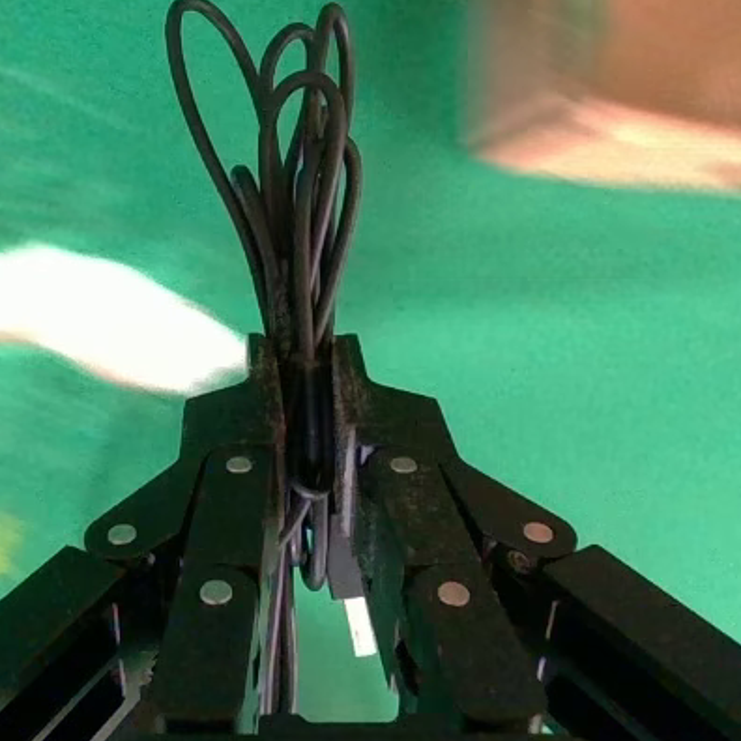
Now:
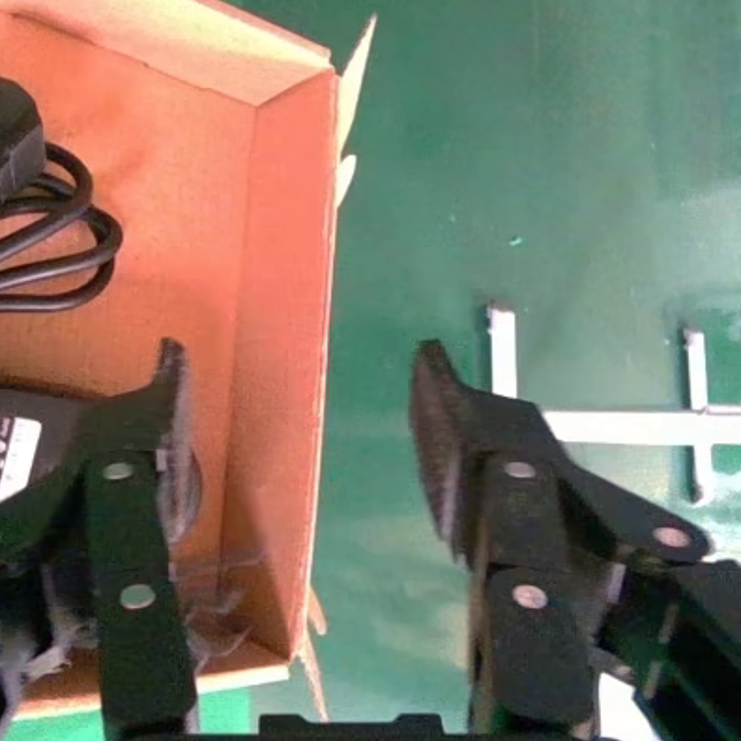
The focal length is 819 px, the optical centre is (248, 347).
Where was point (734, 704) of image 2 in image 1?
on the gripper
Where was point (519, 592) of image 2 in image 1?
on the gripper
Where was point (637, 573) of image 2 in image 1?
on the gripper
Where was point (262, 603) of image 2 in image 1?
out of view
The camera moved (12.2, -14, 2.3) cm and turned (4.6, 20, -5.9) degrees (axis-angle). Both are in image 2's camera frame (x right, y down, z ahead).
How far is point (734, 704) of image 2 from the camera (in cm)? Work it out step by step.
In image 1: it moves with the camera, so can't triangulate
Estimated depth ≈ 9.0 cm
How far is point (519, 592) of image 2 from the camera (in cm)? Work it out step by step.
In image 1: it moves with the camera, so can't triangulate
Estimated depth ≈ 9.2 cm
